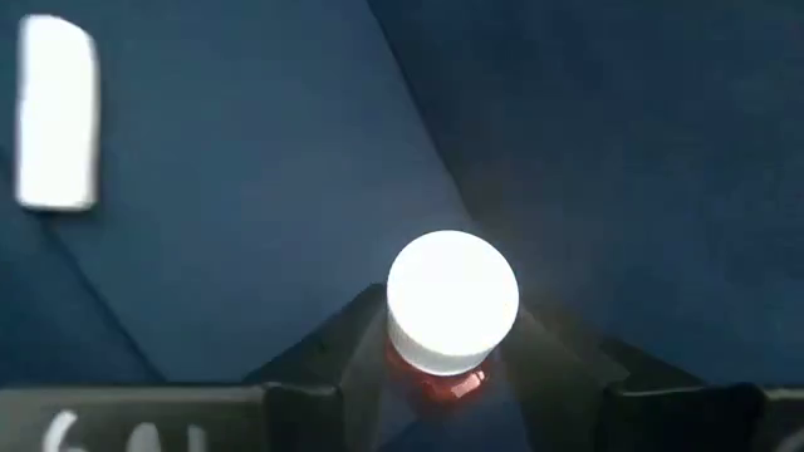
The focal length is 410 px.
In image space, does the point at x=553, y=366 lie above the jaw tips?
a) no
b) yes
a

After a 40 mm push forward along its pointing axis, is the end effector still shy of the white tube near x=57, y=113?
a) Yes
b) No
a

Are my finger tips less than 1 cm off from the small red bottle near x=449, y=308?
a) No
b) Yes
a

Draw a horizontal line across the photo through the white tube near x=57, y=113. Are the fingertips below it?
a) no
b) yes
b

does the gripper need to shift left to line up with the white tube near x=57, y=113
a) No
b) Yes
b

